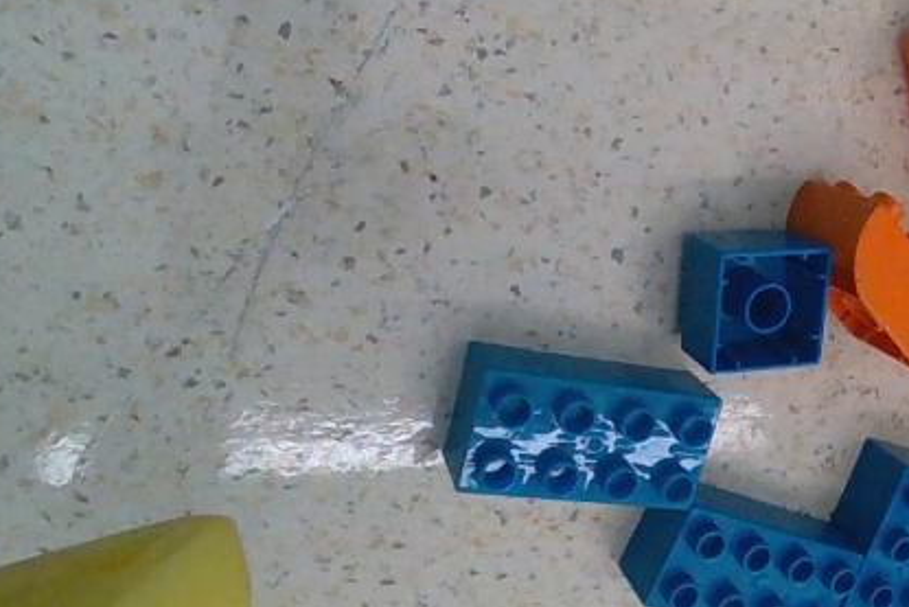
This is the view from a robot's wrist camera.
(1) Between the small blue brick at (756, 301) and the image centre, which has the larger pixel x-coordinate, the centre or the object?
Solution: The object.
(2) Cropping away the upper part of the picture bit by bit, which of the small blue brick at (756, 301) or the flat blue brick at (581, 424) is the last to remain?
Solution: The flat blue brick.
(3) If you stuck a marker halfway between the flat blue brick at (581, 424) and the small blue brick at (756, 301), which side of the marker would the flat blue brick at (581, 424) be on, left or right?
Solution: Left.
